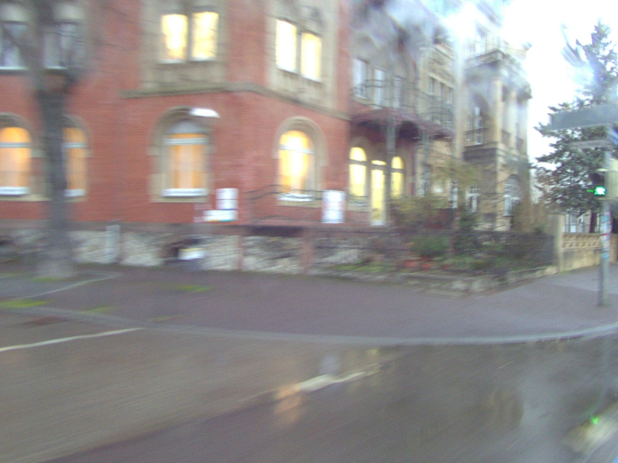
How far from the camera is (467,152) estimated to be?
21.0 metres

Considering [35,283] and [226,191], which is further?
[226,191]

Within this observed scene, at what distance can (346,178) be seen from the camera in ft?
48.2

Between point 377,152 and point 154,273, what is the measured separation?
9.85 m

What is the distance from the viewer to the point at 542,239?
1325cm

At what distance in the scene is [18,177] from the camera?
14210mm

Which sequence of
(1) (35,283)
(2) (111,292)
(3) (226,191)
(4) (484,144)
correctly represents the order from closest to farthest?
(2) (111,292), (1) (35,283), (3) (226,191), (4) (484,144)

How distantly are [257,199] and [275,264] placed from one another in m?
1.99

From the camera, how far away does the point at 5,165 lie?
14567 millimetres

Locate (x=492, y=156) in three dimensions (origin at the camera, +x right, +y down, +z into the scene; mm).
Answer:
(9183, -3630, 20010)

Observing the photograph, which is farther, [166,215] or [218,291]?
[166,215]

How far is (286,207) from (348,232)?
2.20 meters

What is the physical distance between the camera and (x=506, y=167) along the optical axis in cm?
2024

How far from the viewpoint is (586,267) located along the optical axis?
15553 mm

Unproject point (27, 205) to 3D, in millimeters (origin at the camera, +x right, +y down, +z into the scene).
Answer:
(-9327, -831, 13885)

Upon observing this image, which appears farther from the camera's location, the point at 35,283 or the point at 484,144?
the point at 484,144

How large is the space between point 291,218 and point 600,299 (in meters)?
8.40

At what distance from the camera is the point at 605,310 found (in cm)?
790

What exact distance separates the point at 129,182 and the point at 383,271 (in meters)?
8.33

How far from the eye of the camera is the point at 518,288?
972cm

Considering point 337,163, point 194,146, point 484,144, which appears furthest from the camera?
point 484,144

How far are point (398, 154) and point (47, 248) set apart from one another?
43.1 ft

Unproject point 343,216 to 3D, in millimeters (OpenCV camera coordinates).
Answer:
(1248, -506, 14628)
